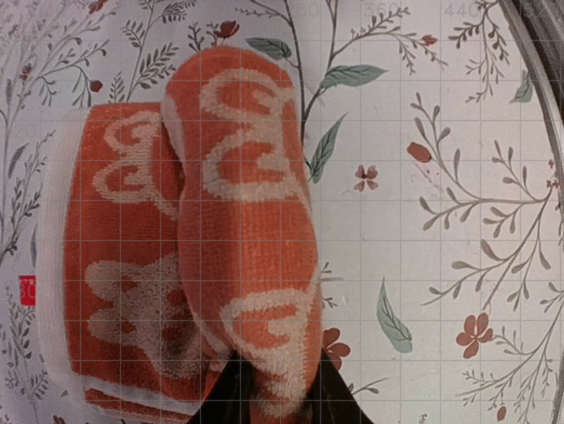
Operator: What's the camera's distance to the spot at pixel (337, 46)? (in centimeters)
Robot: 12.3 centimeters
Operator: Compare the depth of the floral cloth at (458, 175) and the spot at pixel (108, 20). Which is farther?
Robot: the spot at pixel (108, 20)
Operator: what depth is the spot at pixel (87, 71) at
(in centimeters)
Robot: 14.1 centimeters
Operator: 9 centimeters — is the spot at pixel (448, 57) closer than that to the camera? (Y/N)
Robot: N
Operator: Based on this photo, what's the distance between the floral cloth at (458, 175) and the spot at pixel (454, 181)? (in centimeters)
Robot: 0.3 centimeters
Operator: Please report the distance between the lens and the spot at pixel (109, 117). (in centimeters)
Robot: 10.6 centimeters
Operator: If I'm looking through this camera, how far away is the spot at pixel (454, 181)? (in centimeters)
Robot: 10.9 centimeters
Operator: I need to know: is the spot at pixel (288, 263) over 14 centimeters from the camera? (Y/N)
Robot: N
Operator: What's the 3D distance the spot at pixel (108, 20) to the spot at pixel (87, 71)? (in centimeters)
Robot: 4.1 centimeters
